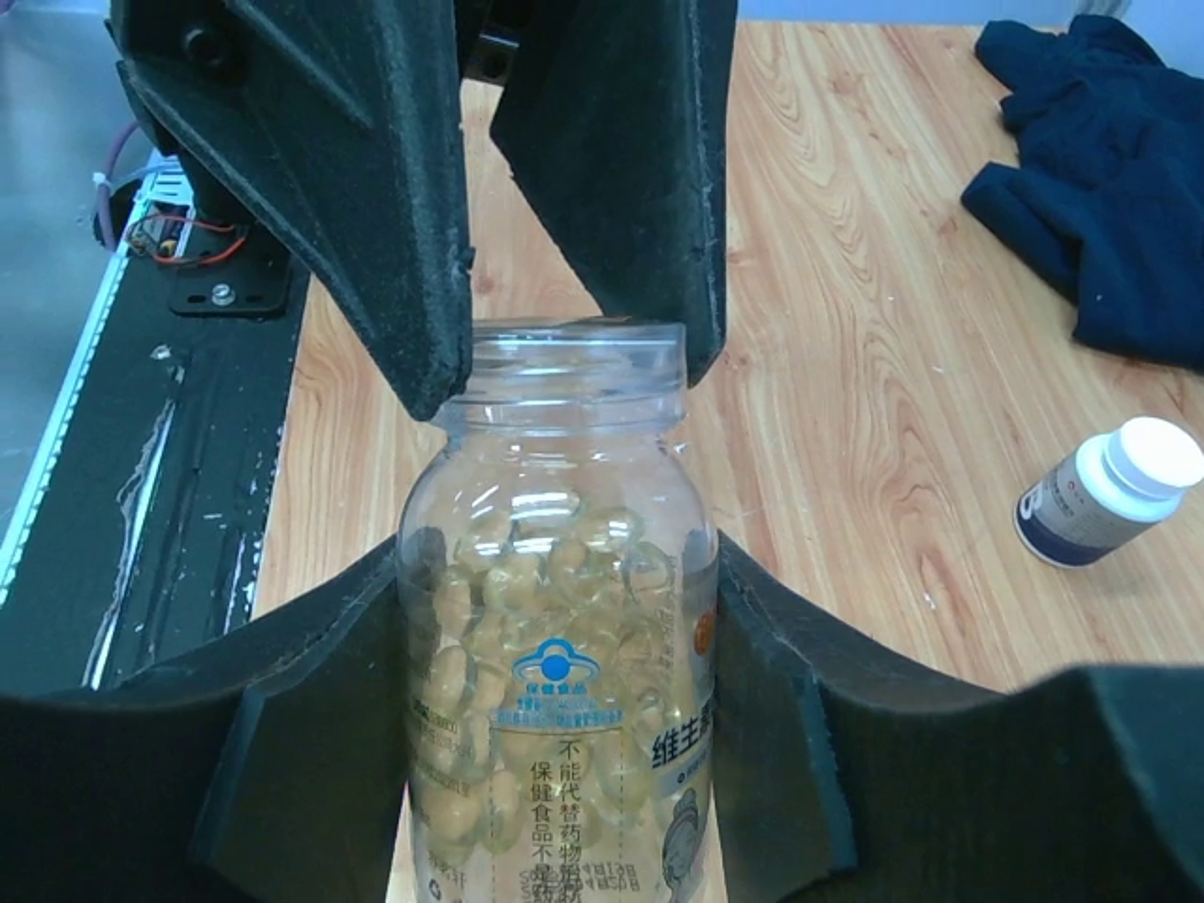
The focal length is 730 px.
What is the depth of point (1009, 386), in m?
0.473
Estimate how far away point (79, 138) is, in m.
0.535
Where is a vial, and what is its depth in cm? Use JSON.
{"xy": [1125, 478], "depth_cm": 34.6}
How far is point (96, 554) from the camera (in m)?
0.369
